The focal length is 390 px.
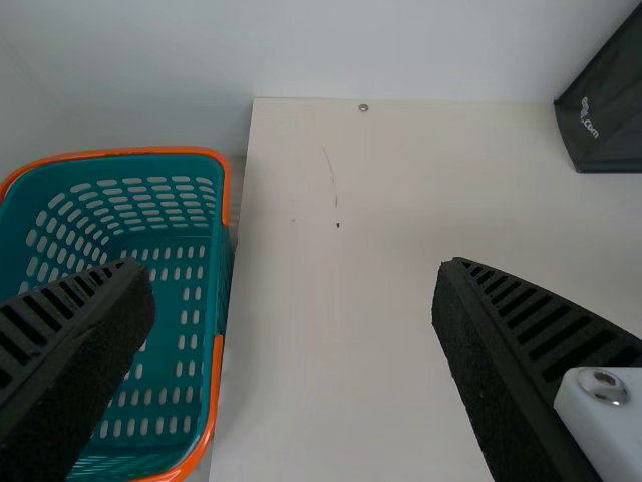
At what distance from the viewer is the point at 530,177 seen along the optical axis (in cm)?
54.3

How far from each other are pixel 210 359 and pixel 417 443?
22.5 cm

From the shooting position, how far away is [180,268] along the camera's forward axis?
24.66 inches

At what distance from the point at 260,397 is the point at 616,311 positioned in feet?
1.387

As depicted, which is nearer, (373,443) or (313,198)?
(373,443)

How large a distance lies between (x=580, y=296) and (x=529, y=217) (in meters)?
0.115

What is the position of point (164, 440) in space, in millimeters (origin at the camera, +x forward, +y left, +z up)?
(485, 196, -257)

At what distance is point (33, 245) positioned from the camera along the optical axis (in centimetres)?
47.7

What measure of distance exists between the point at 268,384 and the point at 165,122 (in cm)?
46.5

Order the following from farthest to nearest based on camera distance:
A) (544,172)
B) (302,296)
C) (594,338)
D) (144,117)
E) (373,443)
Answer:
(144,117), (544,172), (302,296), (373,443), (594,338)

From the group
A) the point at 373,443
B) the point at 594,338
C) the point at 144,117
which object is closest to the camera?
the point at 594,338

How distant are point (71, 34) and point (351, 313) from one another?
51.4cm

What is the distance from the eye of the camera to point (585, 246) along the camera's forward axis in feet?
1.623

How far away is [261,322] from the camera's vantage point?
0.449m

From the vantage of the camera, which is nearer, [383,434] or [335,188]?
[383,434]

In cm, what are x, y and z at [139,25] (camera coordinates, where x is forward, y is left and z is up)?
(50.3, 23.5, 27.1)

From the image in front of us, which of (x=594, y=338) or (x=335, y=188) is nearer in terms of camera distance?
(x=594, y=338)

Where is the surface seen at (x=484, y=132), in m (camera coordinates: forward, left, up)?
(0.578, -0.242, 0.152)

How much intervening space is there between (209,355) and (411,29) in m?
0.461

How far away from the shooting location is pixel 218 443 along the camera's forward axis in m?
0.392

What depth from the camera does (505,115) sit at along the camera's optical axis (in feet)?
1.945

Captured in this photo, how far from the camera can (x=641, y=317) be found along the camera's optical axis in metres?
0.454

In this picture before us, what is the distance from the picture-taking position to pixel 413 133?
57.6cm
